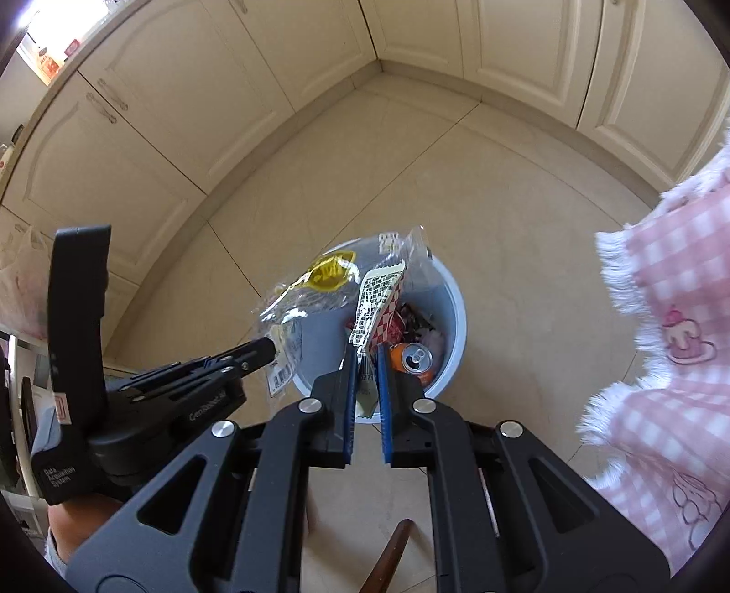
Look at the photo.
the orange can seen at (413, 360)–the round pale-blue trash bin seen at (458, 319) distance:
13.4 centimetres
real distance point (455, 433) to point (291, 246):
73.5 centimetres
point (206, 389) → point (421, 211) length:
65.6 centimetres
